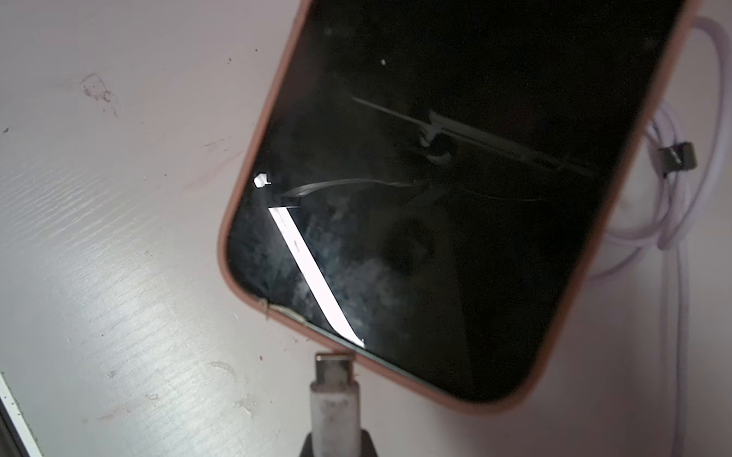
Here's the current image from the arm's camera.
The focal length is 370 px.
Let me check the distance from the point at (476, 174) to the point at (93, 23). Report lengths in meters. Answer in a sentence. The straight-line distance between the point at (476, 174) and the point at (93, 23) is 0.220 m.
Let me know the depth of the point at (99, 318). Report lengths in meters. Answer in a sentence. The z-distance from the camera to the point at (99, 318) is 0.172 m.
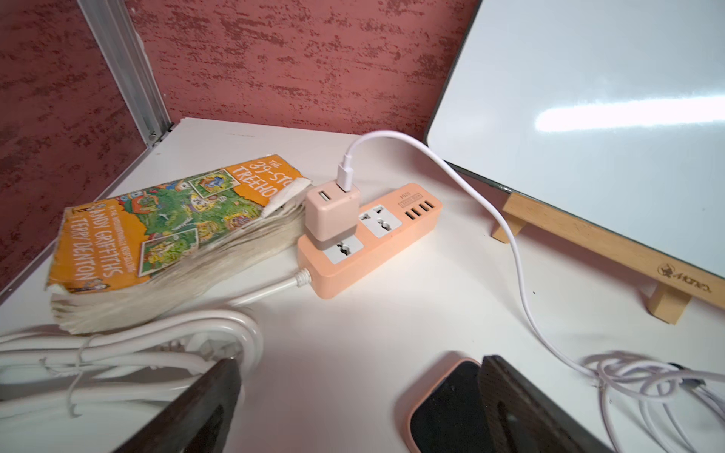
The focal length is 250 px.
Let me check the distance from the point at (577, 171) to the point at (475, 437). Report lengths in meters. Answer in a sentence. The straight-line distance between the point at (577, 171) and the point at (475, 437) is 0.240 m.
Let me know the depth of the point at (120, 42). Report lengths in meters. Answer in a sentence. The z-distance from the camera to the point at (120, 42) is 0.326 m.
